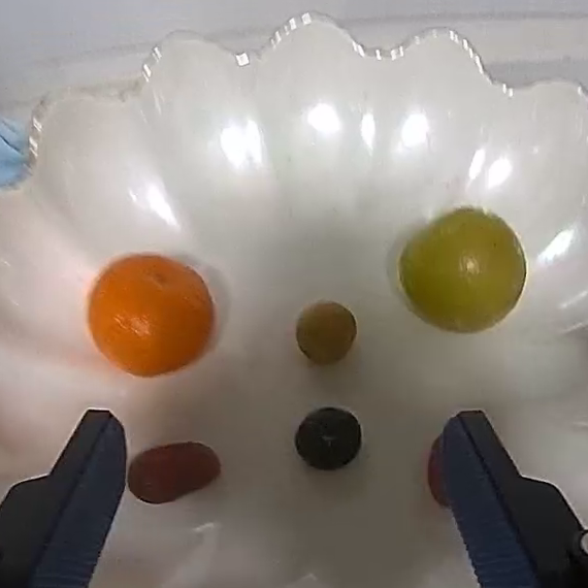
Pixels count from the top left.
Splitting the picture with one vertical line so the red fruit seen at (173, 472) and the green fruit seen at (462, 268) land on different sides, which side gets the red fruit seen at (173, 472): left or right?
Answer: Left
Which way should the wrist shift in the image, right or left, to go from hovering above the green fruit seen at (462, 268) to hovering above the dark berry seen at (328, 438)?
Answer: Left
Rotate the picture 90 degrees clockwise. Does the dark berry seen at (328, 438) end up below or above the red fruit seen at (173, 472)?
Answer: Below
